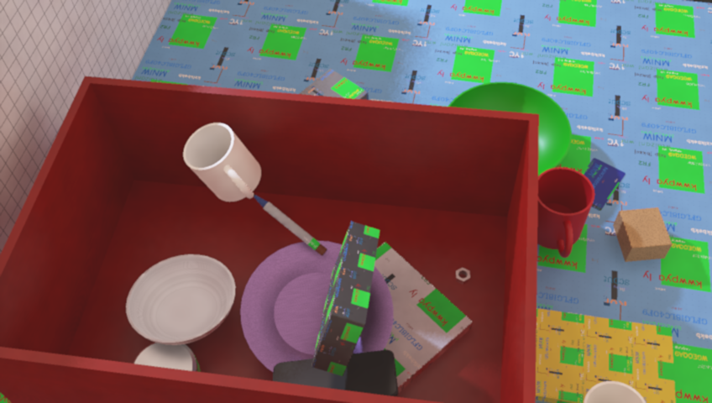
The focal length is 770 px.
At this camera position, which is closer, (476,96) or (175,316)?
(175,316)

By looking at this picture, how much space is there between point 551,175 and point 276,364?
0.464 metres

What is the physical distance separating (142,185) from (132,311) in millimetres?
251

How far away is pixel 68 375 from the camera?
0.816m

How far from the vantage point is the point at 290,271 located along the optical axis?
3.410ft

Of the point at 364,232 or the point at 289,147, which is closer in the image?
the point at 364,232

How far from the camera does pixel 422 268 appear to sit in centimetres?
109.2

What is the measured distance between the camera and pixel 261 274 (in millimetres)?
1028

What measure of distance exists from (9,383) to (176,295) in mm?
253

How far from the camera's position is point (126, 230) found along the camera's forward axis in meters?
1.147

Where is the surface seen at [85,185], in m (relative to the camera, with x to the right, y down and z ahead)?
(-0.366, -0.022, 1.038)

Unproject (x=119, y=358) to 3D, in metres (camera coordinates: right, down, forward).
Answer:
(-0.316, 0.211, 1.029)

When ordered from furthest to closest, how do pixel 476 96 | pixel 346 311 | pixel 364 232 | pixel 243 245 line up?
1. pixel 476 96
2. pixel 243 245
3. pixel 364 232
4. pixel 346 311

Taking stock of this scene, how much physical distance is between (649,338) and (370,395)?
1.447 feet

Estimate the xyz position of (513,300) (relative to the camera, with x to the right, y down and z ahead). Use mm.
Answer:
(192, 121, 937)

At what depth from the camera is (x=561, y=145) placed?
116.6cm

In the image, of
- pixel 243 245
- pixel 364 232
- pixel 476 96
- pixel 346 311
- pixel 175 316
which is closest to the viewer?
pixel 346 311

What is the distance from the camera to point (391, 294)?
1.047 meters

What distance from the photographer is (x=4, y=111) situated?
990 mm

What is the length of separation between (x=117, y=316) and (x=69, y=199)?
180 millimetres

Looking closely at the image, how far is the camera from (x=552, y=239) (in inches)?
42.77

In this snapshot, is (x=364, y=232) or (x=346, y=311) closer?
(x=346, y=311)

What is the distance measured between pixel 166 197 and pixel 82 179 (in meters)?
0.170
